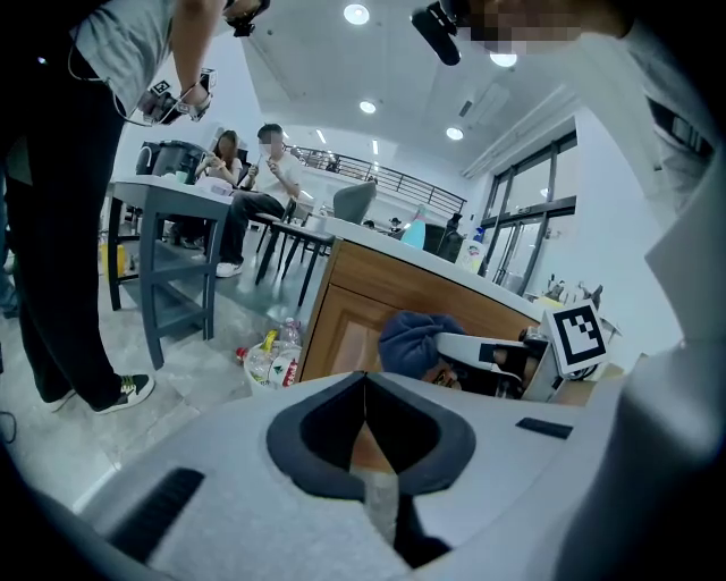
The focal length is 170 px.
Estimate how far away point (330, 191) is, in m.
5.394
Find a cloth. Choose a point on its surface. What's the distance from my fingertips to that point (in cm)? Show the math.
Where the fingertips would meet: pixel (376, 367), depth ≈ 11.0 cm
Cloth: pixel (406, 345), depth ≈ 20.4 cm
Forward = object depth − fingertip depth = 20.4 − 11.0 = 9.4 cm
Right of the fingertips ≈ 4.5 cm
Down from the fingertips ≈ 1.8 cm
Distance = √(forward² + right² + down²) = √(9.4² + 4.5² + 1.8²) = 10.6 cm
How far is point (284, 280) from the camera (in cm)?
127.2
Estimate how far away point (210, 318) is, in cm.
74.9
